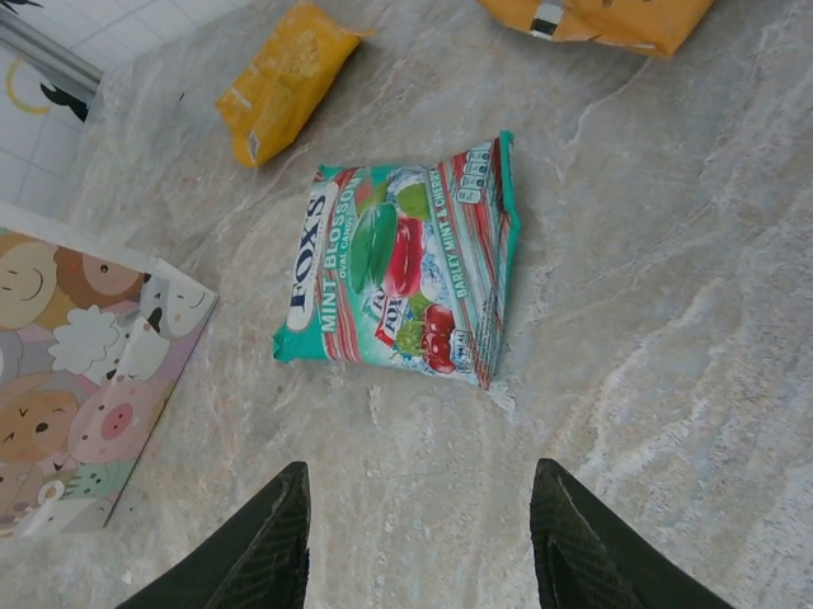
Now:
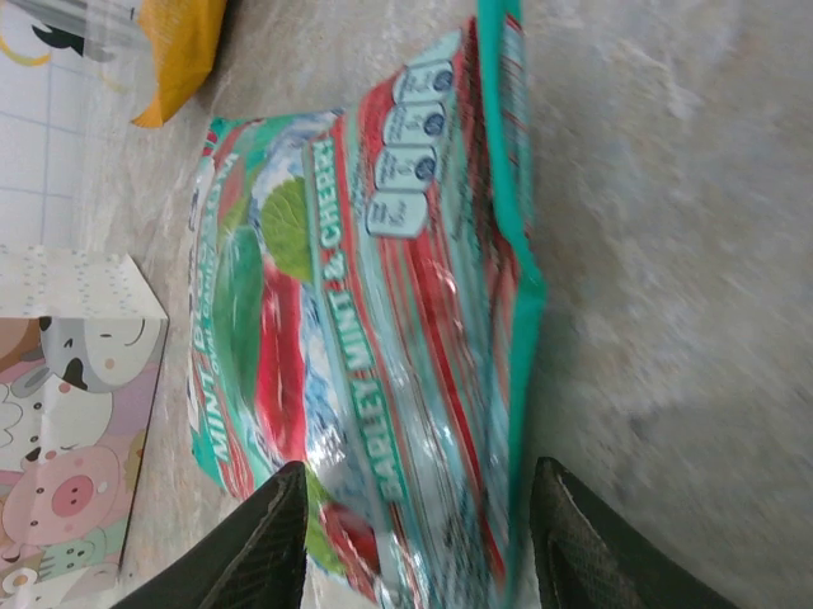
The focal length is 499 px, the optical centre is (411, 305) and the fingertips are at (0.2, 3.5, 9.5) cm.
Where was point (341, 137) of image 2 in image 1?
[443, 170]
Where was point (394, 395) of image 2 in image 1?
[464, 259]
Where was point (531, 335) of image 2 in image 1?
[513, 243]
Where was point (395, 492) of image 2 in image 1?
[463, 293]
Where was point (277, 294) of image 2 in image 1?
[407, 226]
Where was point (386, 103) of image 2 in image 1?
[463, 160]
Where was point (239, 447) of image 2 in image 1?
[348, 317]
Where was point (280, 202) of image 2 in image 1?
[410, 192]
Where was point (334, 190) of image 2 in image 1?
[441, 187]
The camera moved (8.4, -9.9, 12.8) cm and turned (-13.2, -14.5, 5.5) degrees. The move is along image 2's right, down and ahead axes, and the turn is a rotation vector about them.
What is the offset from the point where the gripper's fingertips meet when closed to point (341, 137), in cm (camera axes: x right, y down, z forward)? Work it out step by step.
In image 1: (443, 170)
Lens distortion: small
With the camera's turn undone = (443, 170) rotated by (13.2, 14.5, -5.5) degrees = (564, 15)
Disparity in x = 564 - 341 = 223 px
Pixels from centre = 564 - 411 = 153 px
Depth = (focal length * move right - pixels from centre * move ahead) / disparity = (499 * 8.4 - 153 * 12.8) / 223 = (4191.6 - 1958.4) / 223 = 2233.2 / 223 = 10.0 cm
Right of the camera = (x - centre x) * depth / focal length = (341 - 411) * 10.0 / 499 = -1.4 cm
Down from the camera = (y - centre y) * depth / focal length = (137 - 305) * 10.0 / 499 = -3.4 cm
From the fingertips = (right, down, depth) - fingertips = (-1.4, -3.4, 10.0) - (0.2, 3.5, 9.5) = (-1.6, -6.9, 0.5) cm
Between the fingers? no
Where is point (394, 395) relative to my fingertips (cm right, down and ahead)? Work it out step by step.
In image 1: (464, 259)
Lens distortion: small
With the camera's turn undone = (464, 259) rotated by (13.2, 14.5, -5.5) degrees = (594, 119)
Disparity in y = 119 - 395 = -276 px
Pixels from centre = 119 - 305 = -186 px
Depth = (focal length * move down - pixels from centre * move ahead) / disparity = (499 * (-9.9) - (-186) * 12.8) / (-276) = (-4940.1 - (-2380.8)) / (-276) = -2559.3 / (-276) = 9.3 cm
Right of the camera = (x - centre x) * depth / focal length = (394 - 411) * 9.3 / 499 = -0.3 cm
Down from the camera = (y - centre y) * depth / focal length = (395 - 305) * 9.3 / 499 = 1.7 cm
From the fingertips = (right, down, depth) - fingertips = (-0.3, 1.7, 9.3) - (0.2, 3.5, 9.5) = (-0.5, -1.8, -0.2) cm
Between the fingers? maybe
